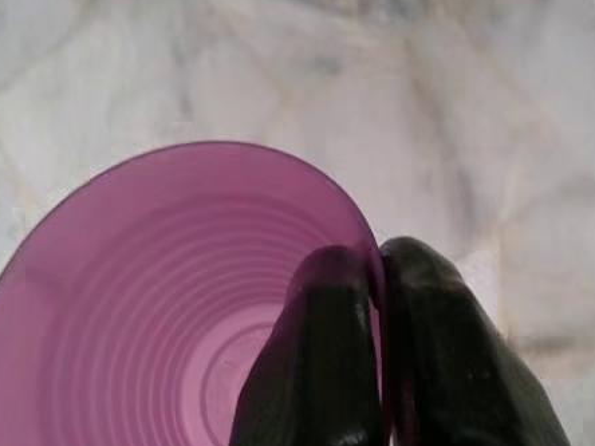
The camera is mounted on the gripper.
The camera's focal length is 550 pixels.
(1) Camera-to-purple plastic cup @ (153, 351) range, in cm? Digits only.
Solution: 14.0
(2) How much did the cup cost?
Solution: Can't tell from the photo.
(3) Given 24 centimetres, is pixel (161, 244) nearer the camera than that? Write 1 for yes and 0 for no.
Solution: 1
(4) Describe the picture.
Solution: Dark gripper fingers hold the rim of a purple cup, seen from above over a pale, marbled surface.
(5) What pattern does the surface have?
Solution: It has a marble-like pattern of grey and brownish veins on a pale background.
